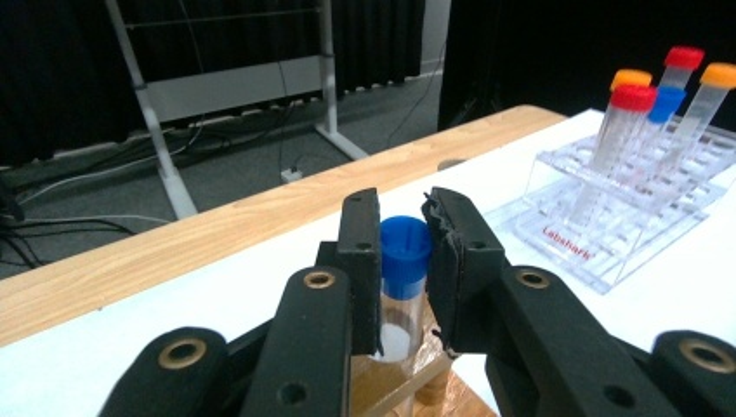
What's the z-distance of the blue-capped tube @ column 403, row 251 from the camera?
Approximately 9.2 centimetres.
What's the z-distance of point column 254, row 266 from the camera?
Approximately 27.3 centimetres.
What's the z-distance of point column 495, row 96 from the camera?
Approximately 145.0 centimetres.
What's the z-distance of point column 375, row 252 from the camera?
Approximately 7.5 centimetres.
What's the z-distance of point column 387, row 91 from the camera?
Approximately 244.3 centimetres.
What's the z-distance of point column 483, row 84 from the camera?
Approximately 140.7 centimetres.
